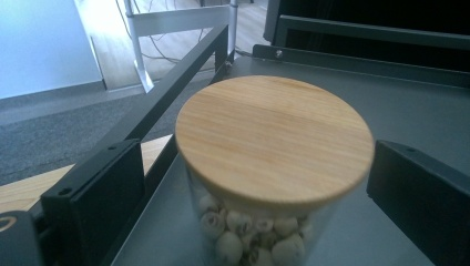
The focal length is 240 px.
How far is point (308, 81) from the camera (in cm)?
28.5
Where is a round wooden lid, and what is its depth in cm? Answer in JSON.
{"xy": [275, 141], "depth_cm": 7.7}
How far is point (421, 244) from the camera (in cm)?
6.8
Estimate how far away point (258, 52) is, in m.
0.321
